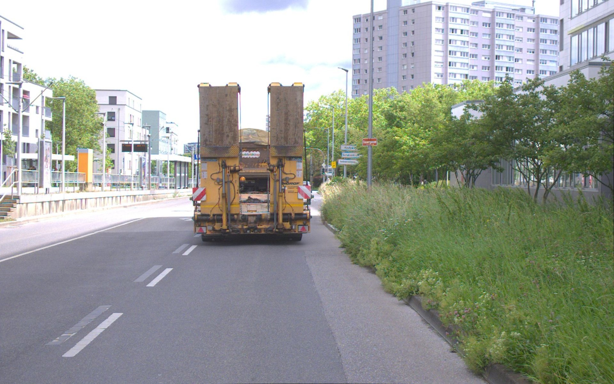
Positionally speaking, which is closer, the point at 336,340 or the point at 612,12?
the point at 336,340

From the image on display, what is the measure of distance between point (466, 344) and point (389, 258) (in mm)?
7147

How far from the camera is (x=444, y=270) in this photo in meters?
12.7

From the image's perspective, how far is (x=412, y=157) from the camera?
46106 mm

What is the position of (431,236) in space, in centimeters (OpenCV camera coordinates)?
(173, 66, 1498)

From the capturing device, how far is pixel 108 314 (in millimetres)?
12267

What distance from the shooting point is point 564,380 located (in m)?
6.24

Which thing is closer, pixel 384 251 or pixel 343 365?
pixel 343 365

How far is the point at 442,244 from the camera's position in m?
13.8

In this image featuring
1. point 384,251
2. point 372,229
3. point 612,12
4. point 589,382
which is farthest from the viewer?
point 612,12

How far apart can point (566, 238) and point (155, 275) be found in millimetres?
6242

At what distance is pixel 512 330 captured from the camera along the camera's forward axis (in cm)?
816

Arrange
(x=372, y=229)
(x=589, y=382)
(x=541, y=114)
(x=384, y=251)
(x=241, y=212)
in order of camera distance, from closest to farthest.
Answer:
(x=589, y=382) → (x=384, y=251) → (x=372, y=229) → (x=241, y=212) → (x=541, y=114)

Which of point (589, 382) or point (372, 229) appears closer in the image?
point (589, 382)

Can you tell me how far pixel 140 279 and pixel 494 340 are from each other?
9018mm

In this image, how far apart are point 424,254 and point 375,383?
534 cm

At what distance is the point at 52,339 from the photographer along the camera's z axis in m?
10.3

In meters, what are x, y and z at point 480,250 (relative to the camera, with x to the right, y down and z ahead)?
(2.12, 0.75, 13.22)

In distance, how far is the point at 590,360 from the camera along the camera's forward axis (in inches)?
232

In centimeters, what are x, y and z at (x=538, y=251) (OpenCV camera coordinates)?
(309, 84, 1450)

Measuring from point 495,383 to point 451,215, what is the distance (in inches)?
358

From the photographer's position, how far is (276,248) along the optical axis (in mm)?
23416

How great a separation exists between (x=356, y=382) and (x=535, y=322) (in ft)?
4.86
